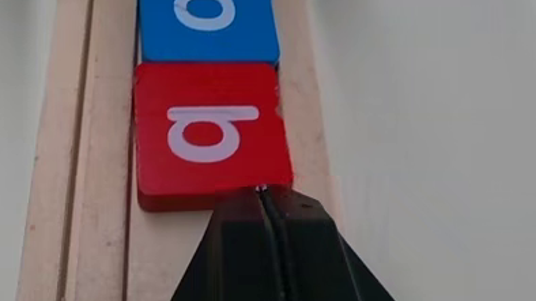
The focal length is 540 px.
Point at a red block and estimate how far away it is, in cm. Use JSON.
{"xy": [210, 127], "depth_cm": 9.8}
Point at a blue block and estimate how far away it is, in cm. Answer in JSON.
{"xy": [204, 7], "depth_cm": 11.0}
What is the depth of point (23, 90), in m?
0.122
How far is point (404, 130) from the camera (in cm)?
12.8
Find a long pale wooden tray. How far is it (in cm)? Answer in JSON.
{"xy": [104, 263], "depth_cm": 9.1}
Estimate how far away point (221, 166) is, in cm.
9.5
